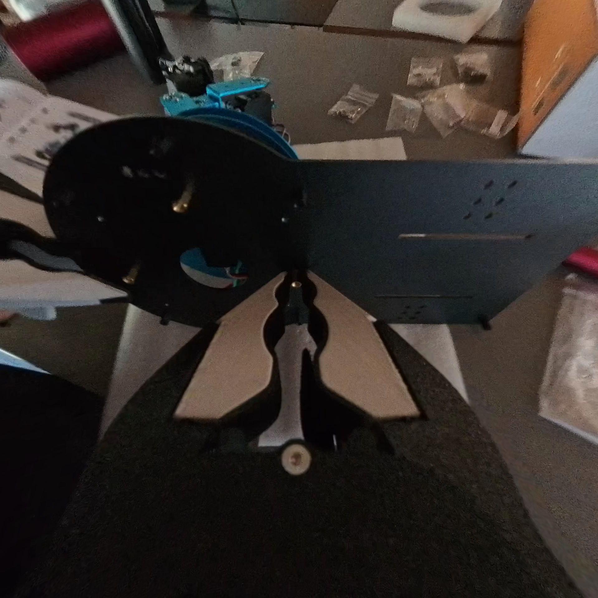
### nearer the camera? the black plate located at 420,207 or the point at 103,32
black plate located at 420,207

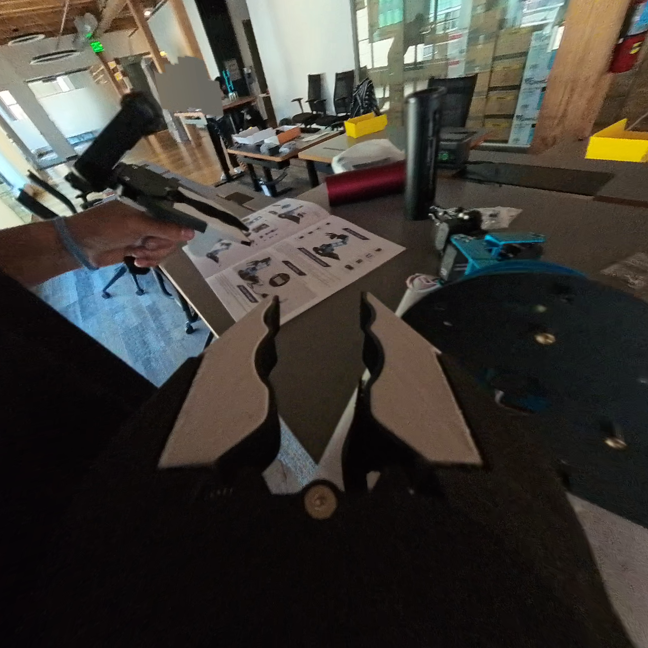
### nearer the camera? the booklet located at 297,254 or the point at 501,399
point at 501,399

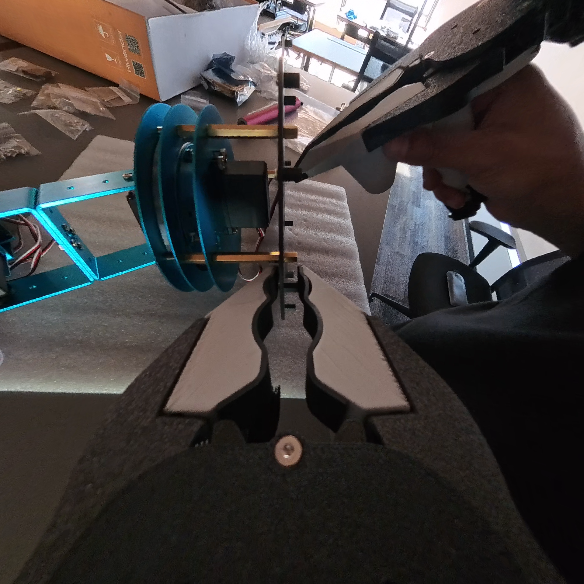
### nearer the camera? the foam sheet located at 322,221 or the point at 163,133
point at 163,133

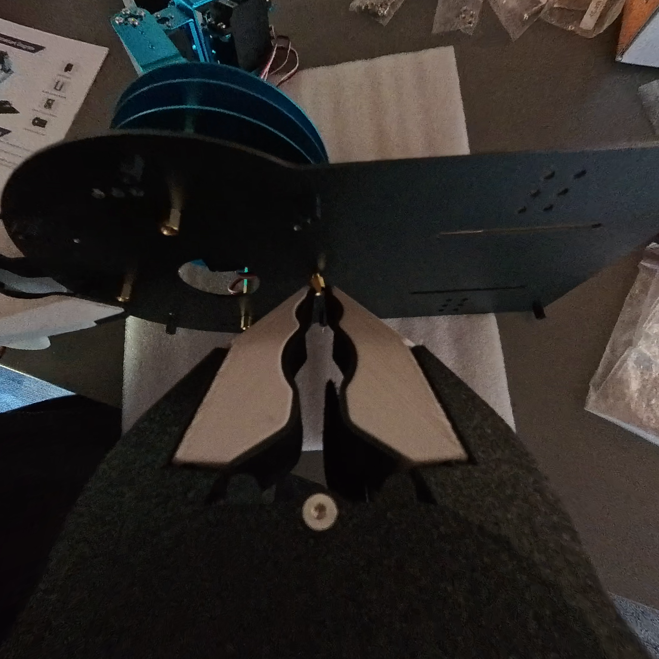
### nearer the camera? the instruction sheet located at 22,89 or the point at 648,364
point at 648,364

